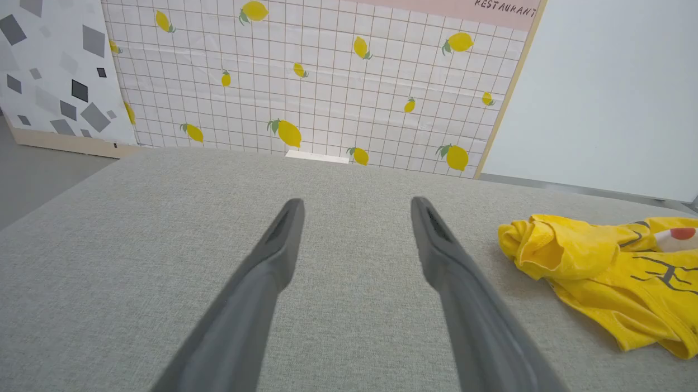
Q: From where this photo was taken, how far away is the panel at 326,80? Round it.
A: 83 cm
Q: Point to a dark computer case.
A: I can't spot any dark computer case.
